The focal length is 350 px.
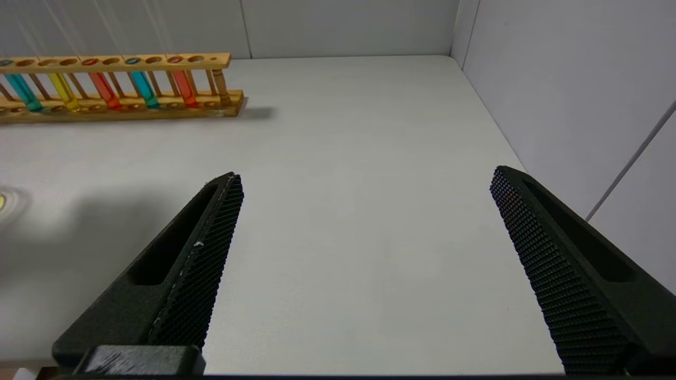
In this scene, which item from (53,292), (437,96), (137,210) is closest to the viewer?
(53,292)

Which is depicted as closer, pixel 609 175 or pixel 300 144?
pixel 609 175

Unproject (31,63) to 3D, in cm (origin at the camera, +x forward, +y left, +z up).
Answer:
(49.7, 44.9, 19.1)

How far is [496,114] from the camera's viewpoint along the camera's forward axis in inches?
21.71

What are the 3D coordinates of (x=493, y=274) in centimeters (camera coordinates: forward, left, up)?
(32.7, -14.5, -7.6)

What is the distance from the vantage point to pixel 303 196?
0.404 m

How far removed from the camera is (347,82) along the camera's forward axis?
0.666 m

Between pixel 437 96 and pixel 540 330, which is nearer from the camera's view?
pixel 540 330

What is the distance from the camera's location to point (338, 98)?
2.009 feet

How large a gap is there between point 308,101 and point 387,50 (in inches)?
10.59

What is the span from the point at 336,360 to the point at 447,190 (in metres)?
0.253

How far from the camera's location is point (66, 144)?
46.8cm

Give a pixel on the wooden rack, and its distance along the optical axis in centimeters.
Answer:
(159, 107), 54.1 centimeters

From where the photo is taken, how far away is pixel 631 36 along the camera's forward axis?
11.94 inches

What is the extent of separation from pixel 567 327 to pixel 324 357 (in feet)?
0.649

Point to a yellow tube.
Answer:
[64, 89]

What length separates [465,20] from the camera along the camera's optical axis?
68.1cm

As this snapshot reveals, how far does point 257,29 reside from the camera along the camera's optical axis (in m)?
0.708

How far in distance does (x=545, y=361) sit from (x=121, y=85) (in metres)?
0.730
